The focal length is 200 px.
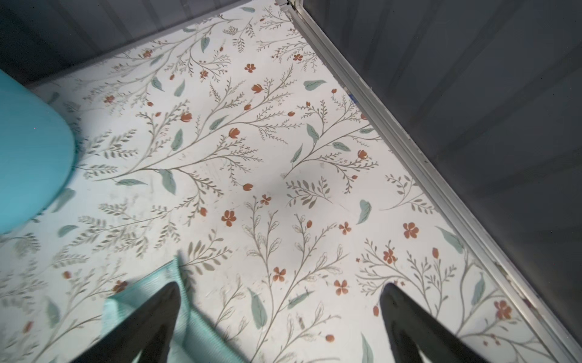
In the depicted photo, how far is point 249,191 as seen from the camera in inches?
9.54

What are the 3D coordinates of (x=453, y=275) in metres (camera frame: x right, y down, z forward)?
(0.171, 0.091, 0.203)

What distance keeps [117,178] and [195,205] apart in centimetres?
11.1

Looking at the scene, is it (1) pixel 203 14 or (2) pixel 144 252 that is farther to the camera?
(1) pixel 203 14

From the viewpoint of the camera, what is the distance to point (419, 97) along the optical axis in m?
0.270

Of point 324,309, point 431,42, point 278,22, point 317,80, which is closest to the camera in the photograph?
point 324,309

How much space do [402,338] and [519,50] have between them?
23.6cm

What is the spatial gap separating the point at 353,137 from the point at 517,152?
0.154 m

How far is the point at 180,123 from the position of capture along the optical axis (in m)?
0.280

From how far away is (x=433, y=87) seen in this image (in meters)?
0.248

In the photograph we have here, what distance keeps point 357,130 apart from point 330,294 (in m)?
0.183

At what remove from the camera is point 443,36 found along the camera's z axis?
0.216 metres

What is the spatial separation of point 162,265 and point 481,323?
0.316m

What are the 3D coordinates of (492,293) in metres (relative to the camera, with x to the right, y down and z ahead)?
(0.203, 0.104, 0.196)

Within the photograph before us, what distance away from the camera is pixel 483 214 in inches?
9.96

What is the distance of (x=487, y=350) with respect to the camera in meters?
0.181

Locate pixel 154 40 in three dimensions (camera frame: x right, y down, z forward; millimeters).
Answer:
(-215, -217, 342)

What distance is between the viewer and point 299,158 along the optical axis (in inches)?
10.02

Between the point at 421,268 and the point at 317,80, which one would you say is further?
the point at 317,80

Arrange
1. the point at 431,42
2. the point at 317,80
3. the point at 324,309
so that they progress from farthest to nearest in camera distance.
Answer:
1. the point at 317,80
2. the point at 431,42
3. the point at 324,309

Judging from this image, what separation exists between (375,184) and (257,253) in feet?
0.502

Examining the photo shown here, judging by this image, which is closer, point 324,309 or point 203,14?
point 324,309

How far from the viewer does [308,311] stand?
0.198m
